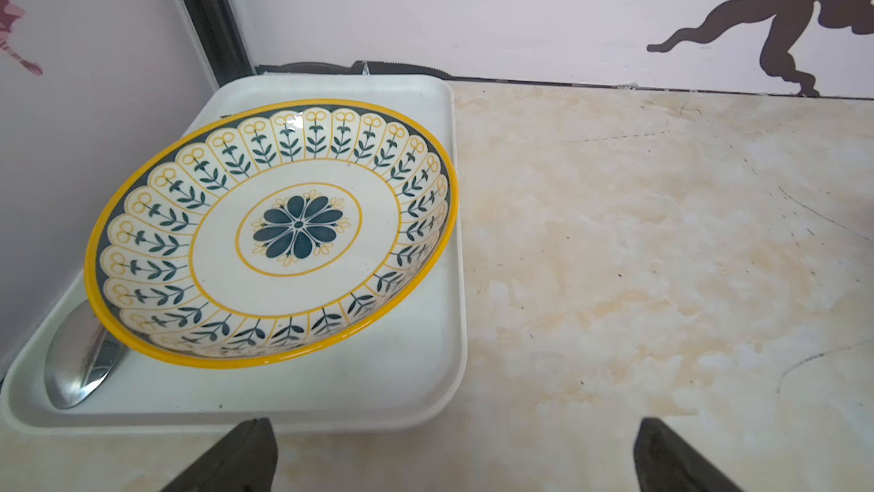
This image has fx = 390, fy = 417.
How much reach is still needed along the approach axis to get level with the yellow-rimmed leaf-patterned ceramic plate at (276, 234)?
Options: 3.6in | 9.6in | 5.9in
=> 5.9in
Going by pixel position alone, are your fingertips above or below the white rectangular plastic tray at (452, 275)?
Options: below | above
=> below
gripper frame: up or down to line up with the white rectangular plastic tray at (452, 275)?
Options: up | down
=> down
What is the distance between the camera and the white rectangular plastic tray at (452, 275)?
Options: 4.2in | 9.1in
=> 9.1in
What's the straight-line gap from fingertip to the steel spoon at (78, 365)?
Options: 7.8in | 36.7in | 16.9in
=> 7.8in
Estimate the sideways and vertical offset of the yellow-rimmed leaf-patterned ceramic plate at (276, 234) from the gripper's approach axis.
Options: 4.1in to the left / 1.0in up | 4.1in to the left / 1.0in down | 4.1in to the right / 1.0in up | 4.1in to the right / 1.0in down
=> 4.1in to the left / 1.0in down
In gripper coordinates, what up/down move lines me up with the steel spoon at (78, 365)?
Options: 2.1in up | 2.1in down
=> 2.1in down
